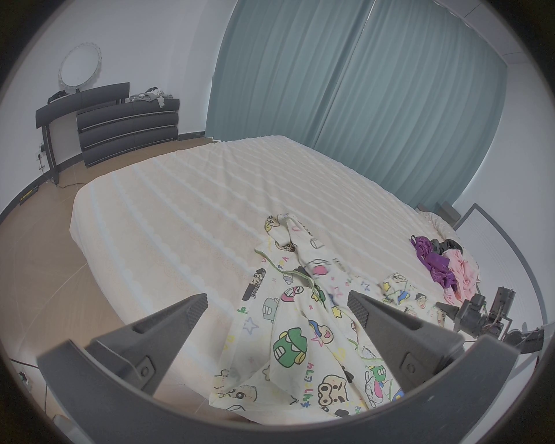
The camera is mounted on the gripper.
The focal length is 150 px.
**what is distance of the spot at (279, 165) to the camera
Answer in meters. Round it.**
0.66 meters

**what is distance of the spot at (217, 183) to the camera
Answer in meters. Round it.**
0.41 meters

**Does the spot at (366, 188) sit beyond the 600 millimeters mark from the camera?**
yes

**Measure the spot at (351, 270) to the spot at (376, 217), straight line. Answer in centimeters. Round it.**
41 centimeters

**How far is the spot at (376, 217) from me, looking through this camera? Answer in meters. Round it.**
0.59 meters

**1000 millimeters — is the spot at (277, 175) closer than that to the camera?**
yes

